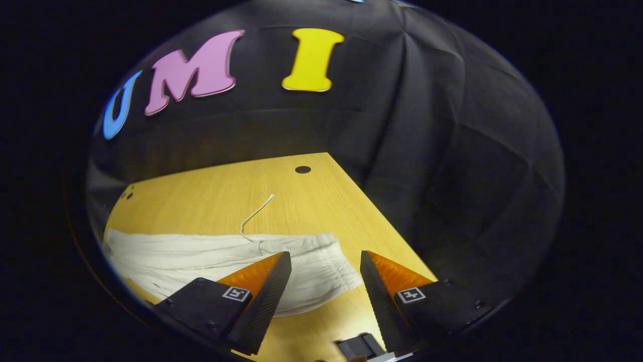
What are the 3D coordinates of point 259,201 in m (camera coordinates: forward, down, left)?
(0.423, 0.053, 0.175)

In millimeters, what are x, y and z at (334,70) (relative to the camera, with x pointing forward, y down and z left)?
(386, -408, -37)

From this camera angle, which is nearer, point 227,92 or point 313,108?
point 227,92

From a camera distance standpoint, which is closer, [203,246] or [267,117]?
[203,246]

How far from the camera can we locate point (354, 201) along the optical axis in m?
0.45

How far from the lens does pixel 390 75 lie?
436mm

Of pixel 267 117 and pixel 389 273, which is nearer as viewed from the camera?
pixel 389 273

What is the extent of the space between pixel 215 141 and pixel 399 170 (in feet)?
2.39

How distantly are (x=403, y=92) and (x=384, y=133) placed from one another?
22.9cm

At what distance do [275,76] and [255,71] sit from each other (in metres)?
0.06

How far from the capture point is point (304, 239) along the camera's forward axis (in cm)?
31.1

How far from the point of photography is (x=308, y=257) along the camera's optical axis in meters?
0.27

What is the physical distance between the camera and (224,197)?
1.384 feet

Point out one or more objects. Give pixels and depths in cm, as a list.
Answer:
- yellow wooden table (211,191): 43.6 cm
- loose drawstring (253,214): 37.5 cm

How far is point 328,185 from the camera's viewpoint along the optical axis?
0.52 meters

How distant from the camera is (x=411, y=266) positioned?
250 mm

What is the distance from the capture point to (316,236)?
321 mm

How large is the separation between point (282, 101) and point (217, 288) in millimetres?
510
